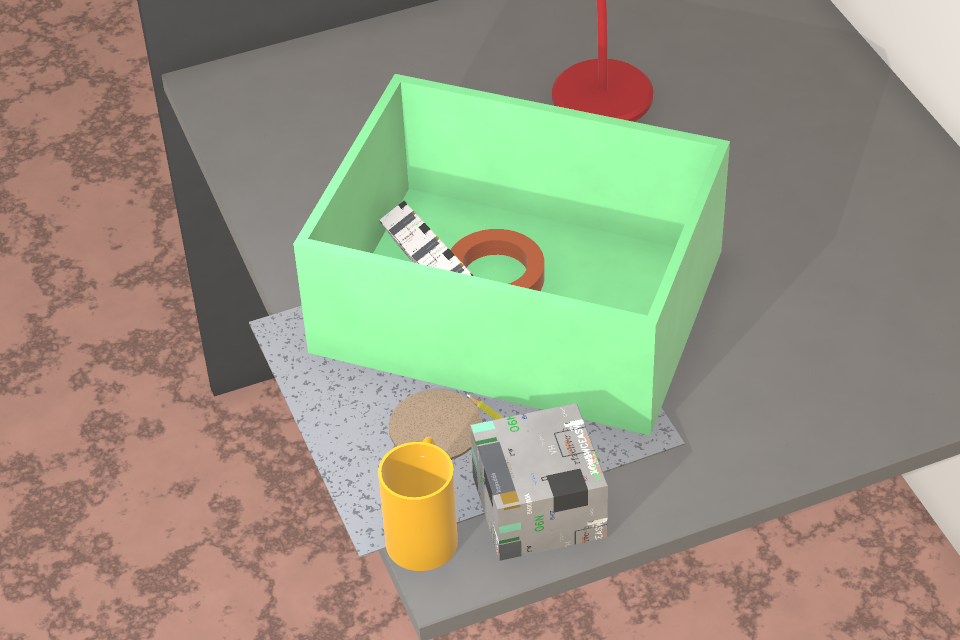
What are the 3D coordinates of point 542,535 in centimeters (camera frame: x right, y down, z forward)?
(6.3, 21.8, 202.9)

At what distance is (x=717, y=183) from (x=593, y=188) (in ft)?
0.586

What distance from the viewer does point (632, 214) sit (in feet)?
7.673

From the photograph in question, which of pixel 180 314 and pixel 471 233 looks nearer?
pixel 471 233

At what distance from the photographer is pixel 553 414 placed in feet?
6.774

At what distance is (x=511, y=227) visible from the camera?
7.818 ft

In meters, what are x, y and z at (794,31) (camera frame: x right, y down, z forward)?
(0.414, -0.380, 2.637)

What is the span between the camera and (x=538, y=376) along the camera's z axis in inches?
84.55

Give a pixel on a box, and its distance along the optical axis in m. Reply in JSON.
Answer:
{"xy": [539, 481], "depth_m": 2.003}

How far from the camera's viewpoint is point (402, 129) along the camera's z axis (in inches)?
92.99

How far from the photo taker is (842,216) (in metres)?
2.387

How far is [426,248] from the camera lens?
225.6 cm

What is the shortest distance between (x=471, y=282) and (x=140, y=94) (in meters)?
1.646

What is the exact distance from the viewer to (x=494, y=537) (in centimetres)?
204.5

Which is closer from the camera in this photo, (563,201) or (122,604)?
(563,201)

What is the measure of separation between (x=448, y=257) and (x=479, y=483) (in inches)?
11.12

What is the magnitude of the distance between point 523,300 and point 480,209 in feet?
1.169

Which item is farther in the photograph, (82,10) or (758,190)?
(82,10)
